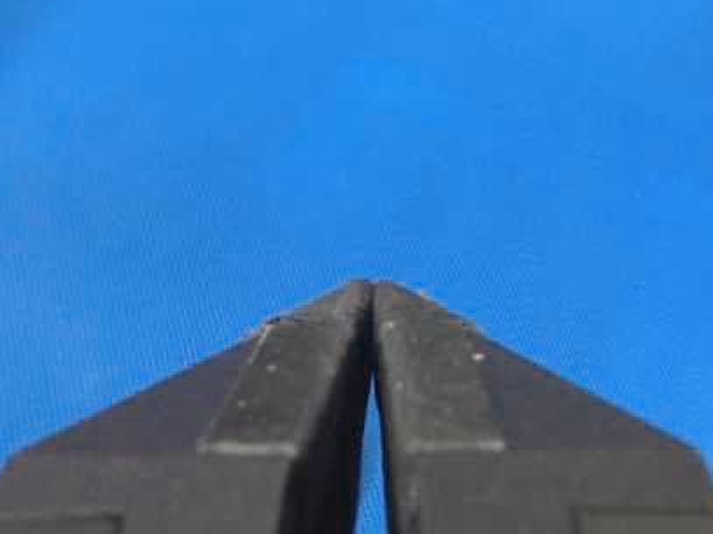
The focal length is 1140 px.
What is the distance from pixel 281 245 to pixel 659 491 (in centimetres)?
22.5

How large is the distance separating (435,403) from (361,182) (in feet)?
0.734

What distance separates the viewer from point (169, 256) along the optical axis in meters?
0.286

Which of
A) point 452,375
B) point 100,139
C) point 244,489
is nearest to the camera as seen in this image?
point 244,489

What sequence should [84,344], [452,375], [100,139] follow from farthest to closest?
[100,139] → [84,344] → [452,375]

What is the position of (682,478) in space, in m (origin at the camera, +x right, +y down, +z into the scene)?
(0.022, 0.014, 0.076)

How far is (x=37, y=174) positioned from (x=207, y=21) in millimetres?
79

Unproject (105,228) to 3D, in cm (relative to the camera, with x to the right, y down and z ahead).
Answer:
(-6.3, -1.0, 28.9)

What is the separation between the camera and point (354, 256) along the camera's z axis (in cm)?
29.6

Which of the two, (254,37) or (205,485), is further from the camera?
(254,37)

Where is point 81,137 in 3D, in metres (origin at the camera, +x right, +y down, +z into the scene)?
(-0.074, -0.035, 0.307)

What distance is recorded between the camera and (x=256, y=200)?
0.304 m

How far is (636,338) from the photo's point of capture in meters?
0.296

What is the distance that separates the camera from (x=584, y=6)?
37.2 cm

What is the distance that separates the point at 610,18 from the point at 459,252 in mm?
116

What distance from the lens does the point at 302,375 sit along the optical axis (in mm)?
103

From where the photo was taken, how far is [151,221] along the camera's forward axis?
29.3 cm

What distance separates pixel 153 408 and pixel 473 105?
262mm

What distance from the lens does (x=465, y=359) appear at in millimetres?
108

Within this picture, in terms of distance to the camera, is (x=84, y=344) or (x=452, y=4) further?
(x=452, y=4)

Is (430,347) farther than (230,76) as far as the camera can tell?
No

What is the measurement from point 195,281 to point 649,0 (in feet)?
0.628

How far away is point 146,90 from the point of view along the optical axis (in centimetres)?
32.3
